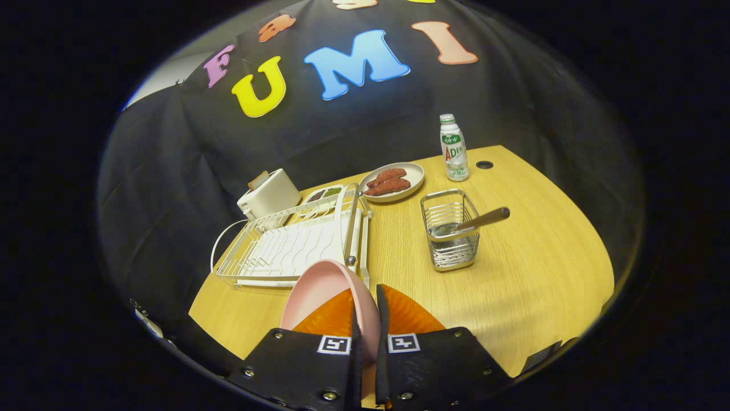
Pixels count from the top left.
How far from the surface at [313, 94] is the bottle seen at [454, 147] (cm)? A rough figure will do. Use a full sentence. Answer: A straight line from the bottle seen at [454, 147] to the surface at [313, 94] would be 58 centimetres long.
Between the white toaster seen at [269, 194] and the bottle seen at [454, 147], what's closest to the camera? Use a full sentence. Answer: Of the two, the white toaster seen at [269, 194] and the bottle seen at [454, 147], the one nearest the camera is the bottle.
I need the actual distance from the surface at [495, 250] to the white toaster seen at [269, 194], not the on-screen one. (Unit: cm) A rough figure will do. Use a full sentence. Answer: The vector from the surface at [495, 250] to the white toaster seen at [269, 194] has a length of 64 centimetres.
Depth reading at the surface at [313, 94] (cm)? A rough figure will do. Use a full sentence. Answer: The distance between the lens and the surface at [313, 94] is 57 centimetres.
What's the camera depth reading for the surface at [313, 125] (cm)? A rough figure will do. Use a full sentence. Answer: Looking through the camera, the surface at [313, 125] is about 65 centimetres away.
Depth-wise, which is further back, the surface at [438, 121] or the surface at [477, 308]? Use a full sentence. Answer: Looking at the surface at [438, 121] and the surface at [477, 308], the one further back is the surface at [438, 121].
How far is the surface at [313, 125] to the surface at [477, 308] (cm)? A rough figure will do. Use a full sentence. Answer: From the surface at [313, 125] to the surface at [477, 308] it is 82 centimetres.
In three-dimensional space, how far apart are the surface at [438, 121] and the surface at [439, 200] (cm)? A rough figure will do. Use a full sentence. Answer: Going straight from the surface at [438, 121] to the surface at [439, 200] covers 39 centimetres.
